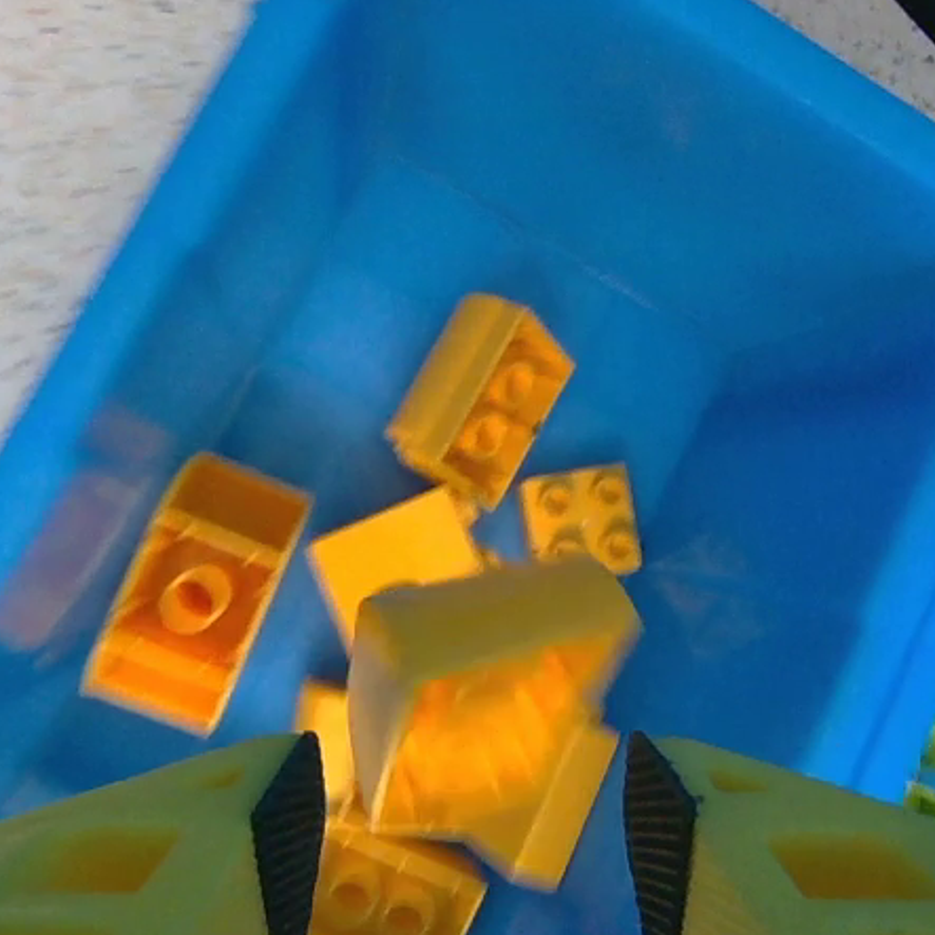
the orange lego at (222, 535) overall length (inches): 2.5
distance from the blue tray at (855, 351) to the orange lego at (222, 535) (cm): 15.2
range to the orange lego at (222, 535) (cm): 19.0
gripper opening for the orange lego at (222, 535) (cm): 3.1
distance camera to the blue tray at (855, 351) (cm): 18.9
